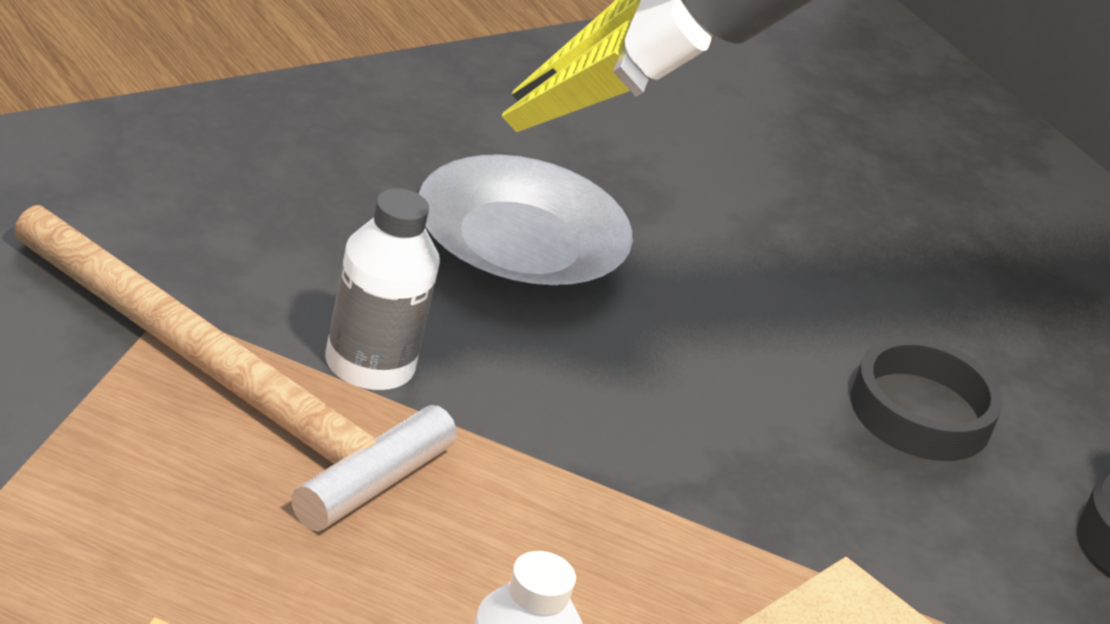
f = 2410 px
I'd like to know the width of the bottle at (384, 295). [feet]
0.2

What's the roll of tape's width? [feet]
0.3

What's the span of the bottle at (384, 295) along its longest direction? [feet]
0.4

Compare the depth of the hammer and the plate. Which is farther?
plate

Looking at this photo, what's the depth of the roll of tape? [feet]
4.8

